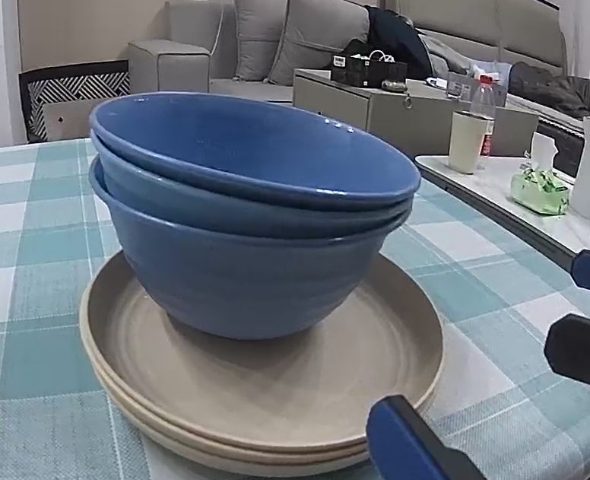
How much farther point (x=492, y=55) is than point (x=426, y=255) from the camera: 2366 millimetres.
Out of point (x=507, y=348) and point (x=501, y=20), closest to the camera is point (x=507, y=348).
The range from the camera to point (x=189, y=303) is 207 millimetres.
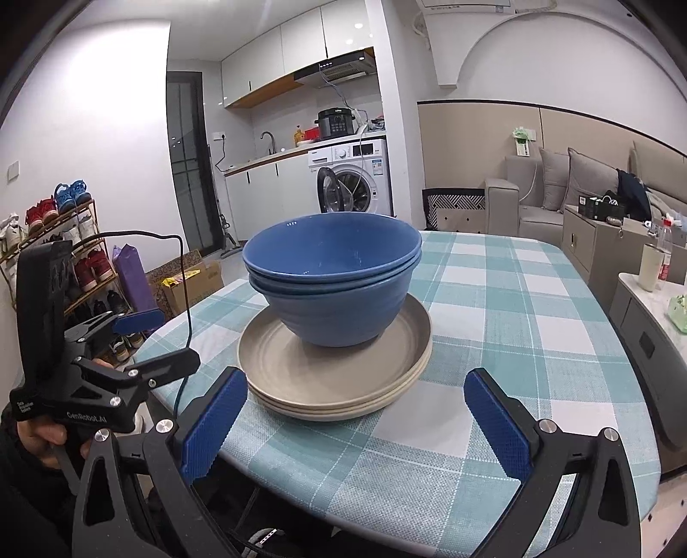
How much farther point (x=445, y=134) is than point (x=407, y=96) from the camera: 281 millimetres.
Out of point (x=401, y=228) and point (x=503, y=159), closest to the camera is point (x=401, y=228).
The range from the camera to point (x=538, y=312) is 304 millimetres.
